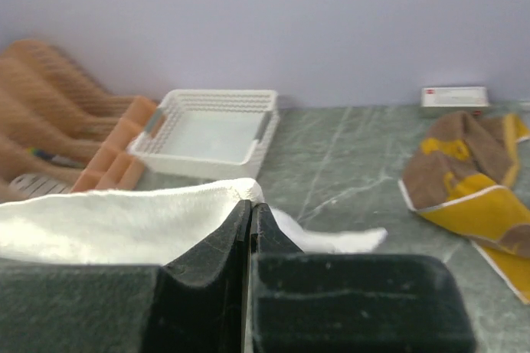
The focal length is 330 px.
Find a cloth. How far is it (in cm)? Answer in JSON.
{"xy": [462, 168], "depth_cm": 56.1}
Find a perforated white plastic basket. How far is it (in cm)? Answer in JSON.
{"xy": [209, 144], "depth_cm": 79.6}
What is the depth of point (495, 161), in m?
0.562
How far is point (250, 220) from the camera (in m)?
0.115
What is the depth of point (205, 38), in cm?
70.9
